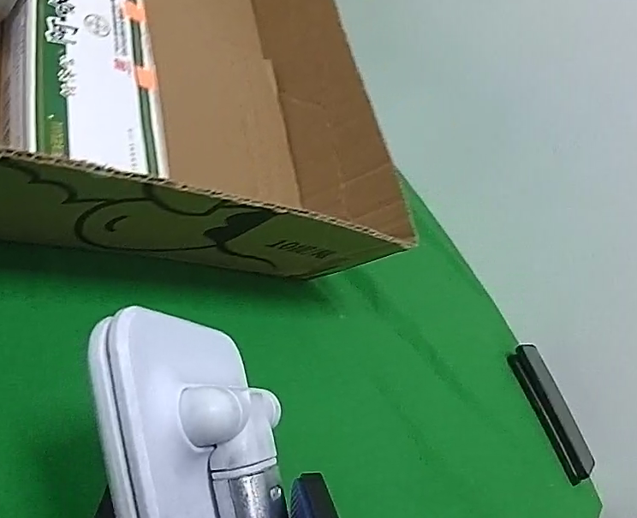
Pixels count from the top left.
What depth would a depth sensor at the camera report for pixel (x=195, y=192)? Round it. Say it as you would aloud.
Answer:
Seven inches.
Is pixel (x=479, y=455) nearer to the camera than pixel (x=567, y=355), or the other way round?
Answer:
Pixel (x=479, y=455).
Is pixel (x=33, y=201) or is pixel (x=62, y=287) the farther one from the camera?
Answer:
Pixel (x=62, y=287).
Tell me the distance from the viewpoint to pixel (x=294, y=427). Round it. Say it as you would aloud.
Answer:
Nine inches.
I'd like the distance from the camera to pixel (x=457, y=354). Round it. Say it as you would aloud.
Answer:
Seventeen inches.
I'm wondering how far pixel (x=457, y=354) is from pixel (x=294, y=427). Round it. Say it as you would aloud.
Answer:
Ten inches.
